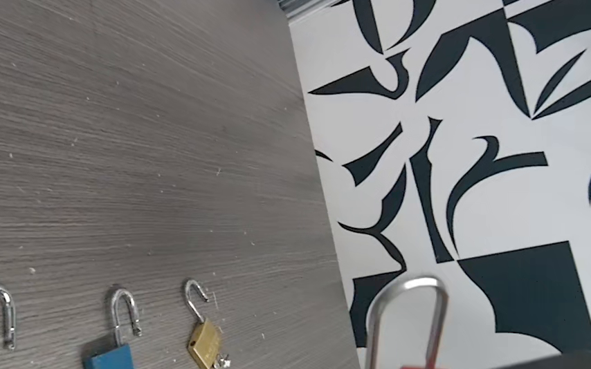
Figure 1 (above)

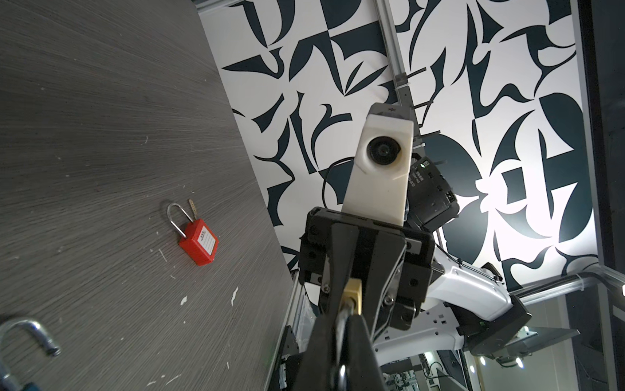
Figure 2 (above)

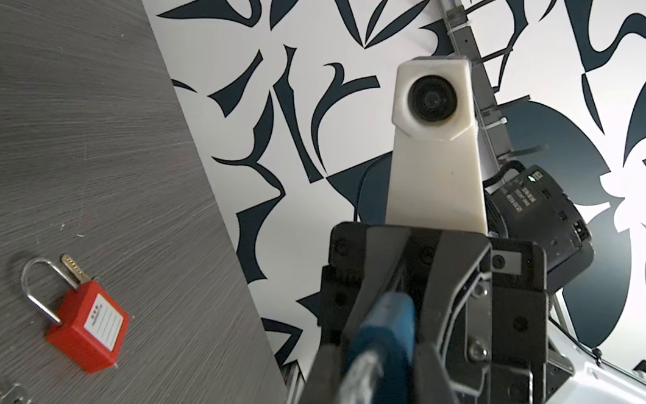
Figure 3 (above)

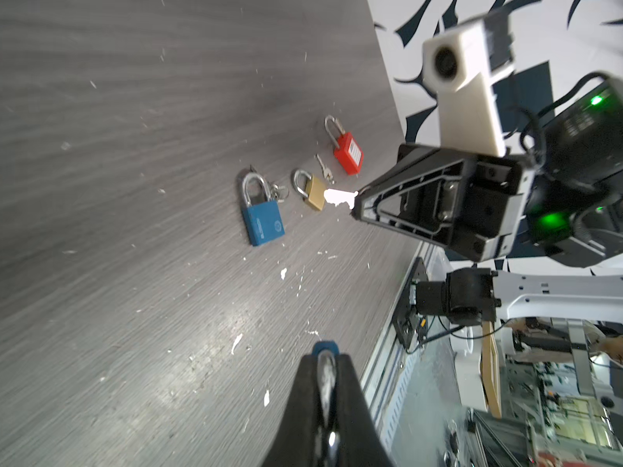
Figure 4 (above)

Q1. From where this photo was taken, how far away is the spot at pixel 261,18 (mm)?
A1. Around 290 mm.

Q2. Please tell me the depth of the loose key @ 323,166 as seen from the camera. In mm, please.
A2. Somewhere near 349 mm.

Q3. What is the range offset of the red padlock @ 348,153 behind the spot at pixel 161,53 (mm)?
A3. By about 166 mm.

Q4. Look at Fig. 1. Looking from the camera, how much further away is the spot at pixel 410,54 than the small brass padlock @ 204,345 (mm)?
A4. The spot at pixel 410,54 is farther by 465 mm.

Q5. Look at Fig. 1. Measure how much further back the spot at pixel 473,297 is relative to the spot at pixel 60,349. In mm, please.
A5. The spot at pixel 473,297 sits 522 mm further back.

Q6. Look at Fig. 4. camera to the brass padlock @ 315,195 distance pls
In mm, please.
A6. It's about 317 mm away.

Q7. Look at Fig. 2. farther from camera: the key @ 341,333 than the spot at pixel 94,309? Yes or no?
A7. no

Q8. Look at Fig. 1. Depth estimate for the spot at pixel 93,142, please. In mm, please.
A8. Around 341 mm.

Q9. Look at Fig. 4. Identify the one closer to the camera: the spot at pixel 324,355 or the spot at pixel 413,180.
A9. Closer: the spot at pixel 324,355

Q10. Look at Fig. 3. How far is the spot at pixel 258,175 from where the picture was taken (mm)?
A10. It's roughly 696 mm from the lens.

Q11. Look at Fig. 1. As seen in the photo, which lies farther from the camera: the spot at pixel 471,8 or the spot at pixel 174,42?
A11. I'd go with the spot at pixel 471,8.

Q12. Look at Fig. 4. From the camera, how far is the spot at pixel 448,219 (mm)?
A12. The camera is 183 mm from the spot at pixel 448,219.

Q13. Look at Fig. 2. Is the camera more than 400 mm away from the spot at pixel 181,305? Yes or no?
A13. no

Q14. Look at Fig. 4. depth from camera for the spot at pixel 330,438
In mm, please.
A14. About 67 mm from the camera.

